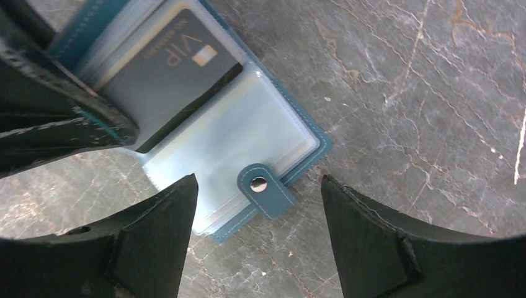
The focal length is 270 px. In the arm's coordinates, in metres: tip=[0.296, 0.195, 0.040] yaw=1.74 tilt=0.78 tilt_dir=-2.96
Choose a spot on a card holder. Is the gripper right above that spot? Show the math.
Card holder: pixel (247, 133)
Spot straight below the gripper: (259, 177)
Gap right in the image ≈ -0.007 m
Gap up in the image ≈ 0.026 m
Image right, in the arm's axes = (cos(yaw), sin(yaw)) = (cos(1.74), sin(1.74)) = (-0.168, 0.986)
Image up, in the arm's axes = (-sin(yaw), cos(yaw)) = (-0.986, -0.168)
Move = gap right * image right + gap up * image up = -0.007 * (-0.168, 0.986) + 0.026 * (-0.986, -0.168) = (-0.024, -0.011) m
Goal = tip + move = (0.296, 0.195) + (-0.024, -0.011) = (0.272, 0.184) m
Length of the move = sqrt((-0.024)^2 + (-0.011)^2) = 0.026 m
Lined up (within 0.02 m)? 0.026 >= 0.02, so no
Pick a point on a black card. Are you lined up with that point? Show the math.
Black card: pixel (183, 65)
Spot straight below the gripper: (259, 177)
Gap right in the image ≈ -0.037 m
Gap up in the image ≈ 0.060 m
Image right, in the arm's axes = (cos(yaw), sin(yaw)) = (cos(1.74), sin(1.74)) = (-0.168, 0.986)
Image up, in the arm's axes = (-sin(yaw), cos(yaw)) = (-0.986, -0.168)
Move = gap right * image right + gap up * image up = -0.037 * (-0.168, 0.986) + 0.060 * (-0.986, -0.168) = (-0.053, -0.047) m
Goal = tip + move = (0.296, 0.195) + (-0.053, -0.047) = (0.243, 0.148) m
Length of the move = sqrt((-0.053)^2 + (-0.047)^2) = 0.071 m
Lined up (within 0.02 m)? 0.071 >= 0.02, so no
